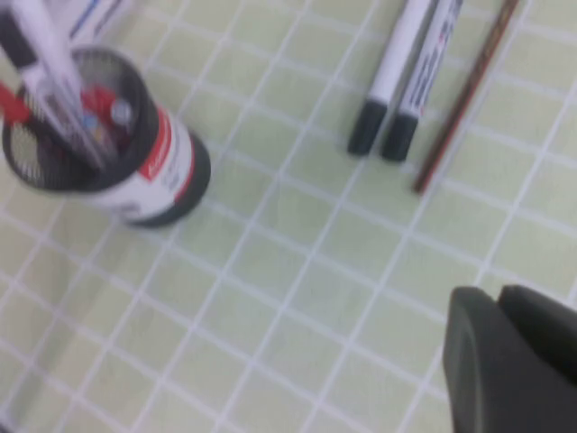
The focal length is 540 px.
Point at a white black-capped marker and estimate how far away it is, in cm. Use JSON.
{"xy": [406, 124], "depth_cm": 34.9}
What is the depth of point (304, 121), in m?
0.378
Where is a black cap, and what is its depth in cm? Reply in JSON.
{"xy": [370, 122], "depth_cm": 35.6}
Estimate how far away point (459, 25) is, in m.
0.366
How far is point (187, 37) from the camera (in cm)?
42.4
